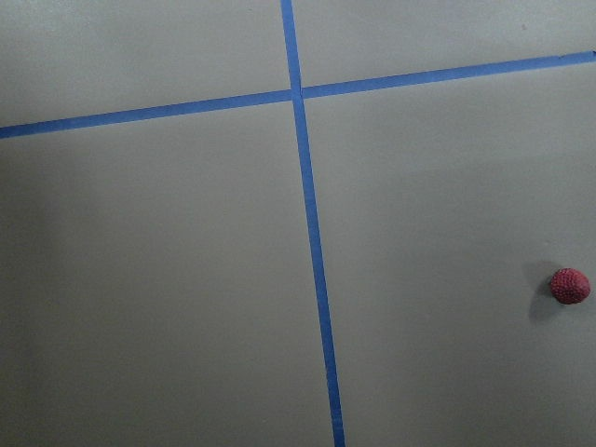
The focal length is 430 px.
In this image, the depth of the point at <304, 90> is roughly 386 millimetres.
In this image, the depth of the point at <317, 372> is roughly 396 millimetres.
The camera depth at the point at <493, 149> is 386 millimetres.
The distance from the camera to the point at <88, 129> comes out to 390 millimetres.
